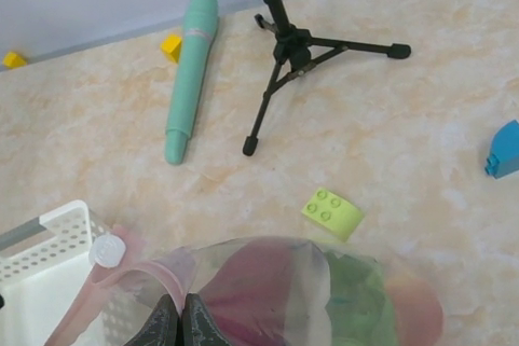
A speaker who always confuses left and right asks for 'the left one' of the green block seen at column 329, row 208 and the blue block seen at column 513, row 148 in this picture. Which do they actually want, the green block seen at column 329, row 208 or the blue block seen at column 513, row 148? the blue block
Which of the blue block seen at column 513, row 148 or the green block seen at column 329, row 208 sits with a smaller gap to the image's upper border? the blue block
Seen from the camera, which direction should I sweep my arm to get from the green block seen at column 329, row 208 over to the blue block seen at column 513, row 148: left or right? right
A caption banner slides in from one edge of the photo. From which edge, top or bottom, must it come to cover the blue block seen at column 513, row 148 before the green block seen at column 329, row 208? top
